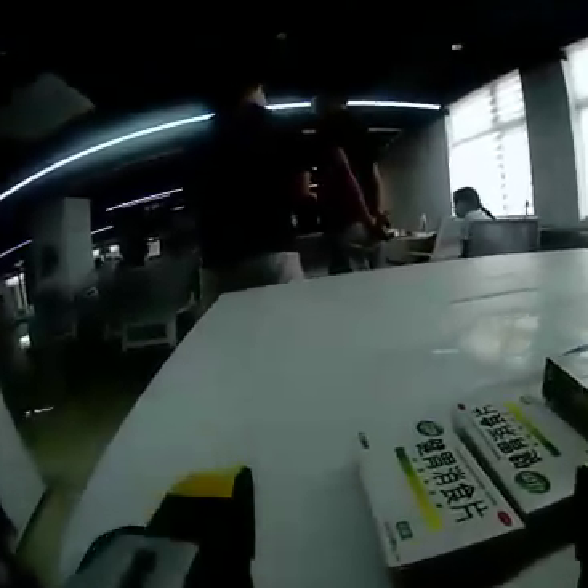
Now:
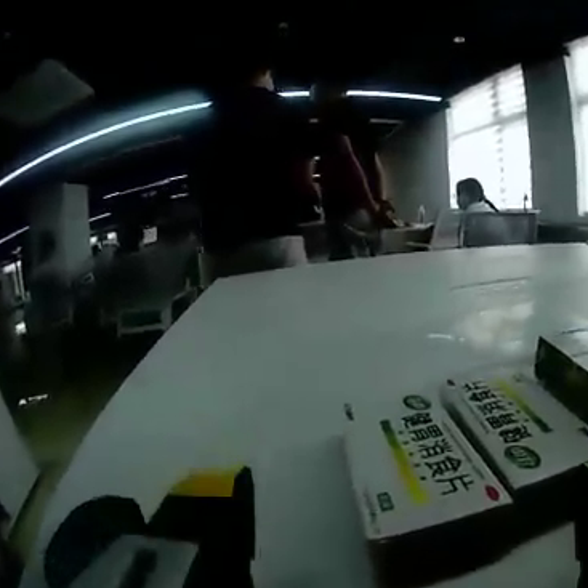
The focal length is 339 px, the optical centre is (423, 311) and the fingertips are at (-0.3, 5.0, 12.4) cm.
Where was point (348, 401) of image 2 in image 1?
[362, 429]
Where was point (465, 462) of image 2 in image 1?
[478, 488]
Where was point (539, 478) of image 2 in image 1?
[548, 502]
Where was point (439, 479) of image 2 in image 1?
[454, 506]
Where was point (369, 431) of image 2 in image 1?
[384, 459]
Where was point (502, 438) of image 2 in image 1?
[513, 463]
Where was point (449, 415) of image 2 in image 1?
[461, 441]
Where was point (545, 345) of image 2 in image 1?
[552, 366]
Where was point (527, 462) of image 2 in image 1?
[537, 487]
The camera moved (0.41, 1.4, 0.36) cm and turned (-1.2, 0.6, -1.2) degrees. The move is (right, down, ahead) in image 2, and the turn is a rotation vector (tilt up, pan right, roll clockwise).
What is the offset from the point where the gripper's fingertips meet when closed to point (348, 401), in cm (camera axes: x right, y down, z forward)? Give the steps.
Same point in image 1: (362, 429)
Lens distortion: too large to triangulate
Depth by eye: about 27.4 cm
Right of the camera: about -6.3 cm
Down from the camera: about 7.6 cm
From the fingertips = (right, down, depth) - fingertips = (-6.3, 7.6, 27.4) - (-0.3, 5.0, 12.4) = (-6.0, 2.6, 15.0) cm
Between the fingers? no
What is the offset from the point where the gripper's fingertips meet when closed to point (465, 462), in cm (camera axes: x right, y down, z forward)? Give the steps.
Same point in image 1: (478, 488)
Lens distortion: too large to triangulate
Depth by eye: about 15.2 cm
Right of the camera: about 2.0 cm
Down from the camera: about 7.3 cm
From the fingertips = (right, down, depth) - fingertips = (2.0, 7.3, 15.2) - (-0.3, 5.0, 12.4) = (2.3, 2.3, 2.8) cm
Between the fingers? no
